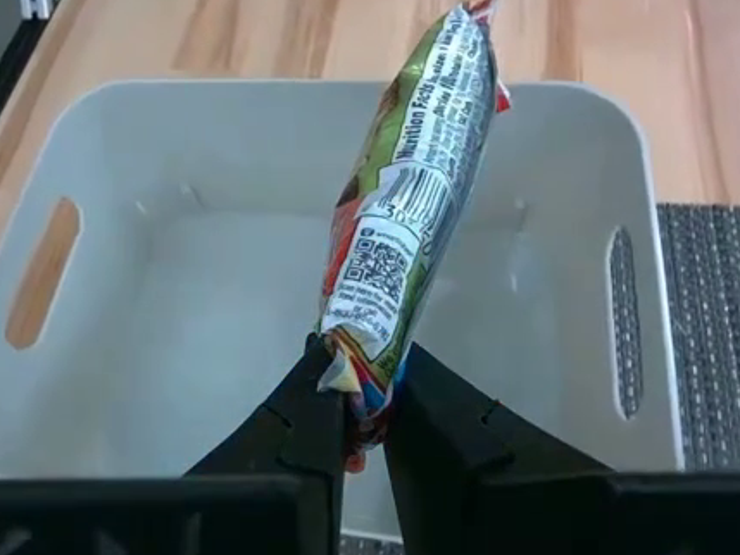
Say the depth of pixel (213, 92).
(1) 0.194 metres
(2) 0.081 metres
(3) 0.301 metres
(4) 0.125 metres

1

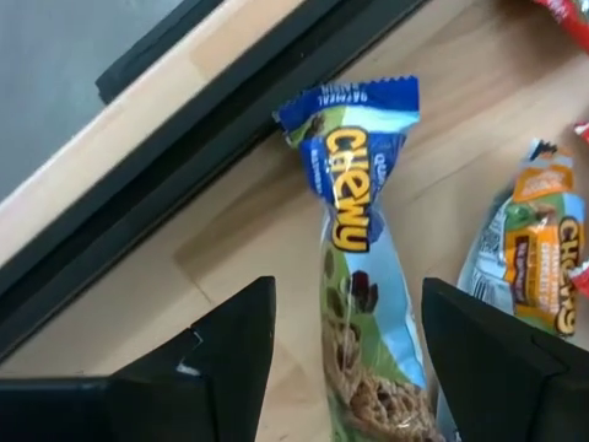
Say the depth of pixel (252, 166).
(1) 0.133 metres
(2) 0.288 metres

1

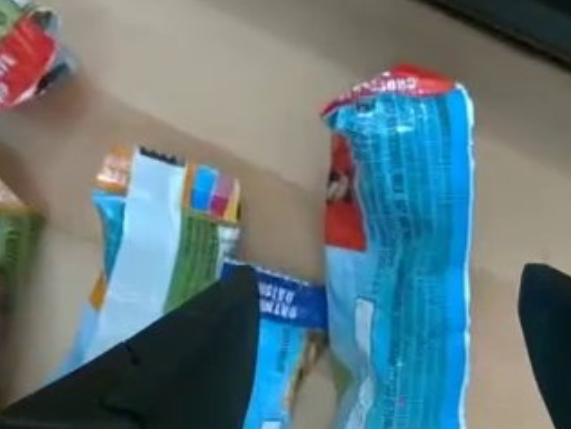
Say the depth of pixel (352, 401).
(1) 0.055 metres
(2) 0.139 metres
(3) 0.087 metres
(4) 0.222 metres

2

